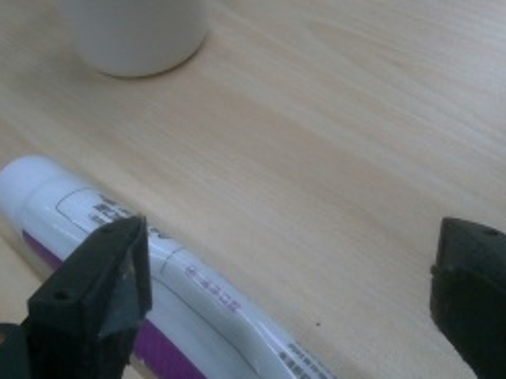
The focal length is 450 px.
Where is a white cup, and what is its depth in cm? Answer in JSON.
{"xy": [130, 9], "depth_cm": 19.2}
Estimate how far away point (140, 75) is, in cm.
22.0
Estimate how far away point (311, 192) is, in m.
0.179
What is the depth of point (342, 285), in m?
0.156
